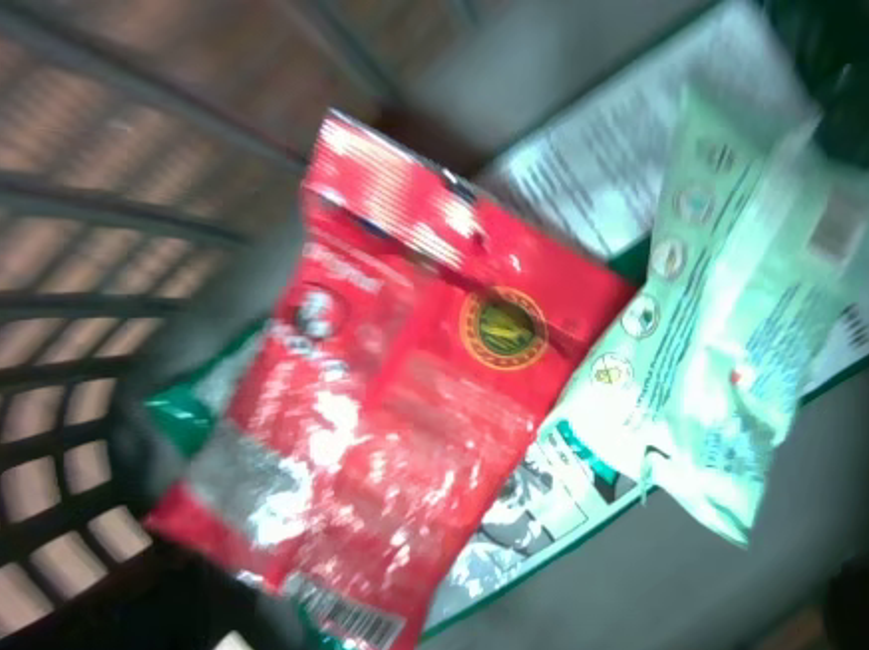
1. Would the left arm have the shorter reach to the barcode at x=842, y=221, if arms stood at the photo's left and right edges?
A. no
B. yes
A
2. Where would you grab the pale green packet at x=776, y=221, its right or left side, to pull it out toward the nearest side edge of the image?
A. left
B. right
B
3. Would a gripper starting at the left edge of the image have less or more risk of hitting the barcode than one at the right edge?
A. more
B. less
B
